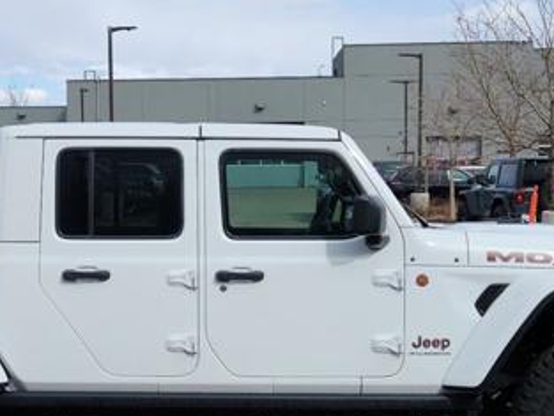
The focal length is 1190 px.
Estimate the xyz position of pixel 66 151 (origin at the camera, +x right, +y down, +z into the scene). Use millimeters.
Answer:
(-1061, -287, 5942)

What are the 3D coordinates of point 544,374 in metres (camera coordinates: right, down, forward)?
(1.32, 0.83, 5.97)

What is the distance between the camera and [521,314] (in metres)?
5.89

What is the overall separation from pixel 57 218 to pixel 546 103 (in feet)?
97.8

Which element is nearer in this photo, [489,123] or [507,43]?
[507,43]

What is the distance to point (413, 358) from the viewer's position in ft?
19.5

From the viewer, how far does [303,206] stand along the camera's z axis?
19.7 ft

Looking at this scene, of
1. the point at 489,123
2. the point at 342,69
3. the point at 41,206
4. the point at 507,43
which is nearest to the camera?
the point at 41,206

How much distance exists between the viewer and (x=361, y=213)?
578cm

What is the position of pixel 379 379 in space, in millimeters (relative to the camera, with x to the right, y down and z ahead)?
(511, 857, 5940)

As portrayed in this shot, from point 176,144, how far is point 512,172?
911 inches

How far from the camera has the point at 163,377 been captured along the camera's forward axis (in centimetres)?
589

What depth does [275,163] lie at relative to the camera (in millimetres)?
6053

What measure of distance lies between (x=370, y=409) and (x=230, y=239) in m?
1.10

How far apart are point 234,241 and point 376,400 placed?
106cm

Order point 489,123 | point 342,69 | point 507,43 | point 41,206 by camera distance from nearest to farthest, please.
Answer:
point 41,206 < point 507,43 < point 489,123 < point 342,69

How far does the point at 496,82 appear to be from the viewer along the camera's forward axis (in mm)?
38507

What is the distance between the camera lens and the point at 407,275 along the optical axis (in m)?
5.95

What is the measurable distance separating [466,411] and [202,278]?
1486 mm

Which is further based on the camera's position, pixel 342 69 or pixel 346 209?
pixel 342 69

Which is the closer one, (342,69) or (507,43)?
(507,43)

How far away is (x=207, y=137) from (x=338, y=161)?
67cm

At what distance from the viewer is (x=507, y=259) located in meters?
5.95
